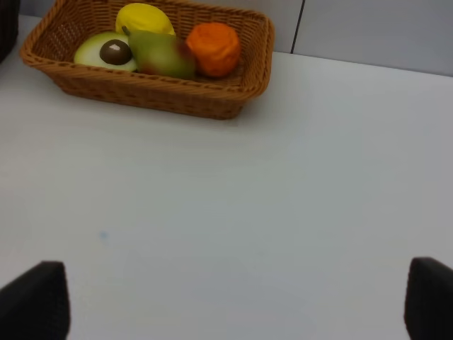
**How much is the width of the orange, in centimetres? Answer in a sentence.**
I'd estimate 6.2cm.

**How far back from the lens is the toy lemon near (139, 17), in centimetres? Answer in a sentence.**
That's 56.1cm.

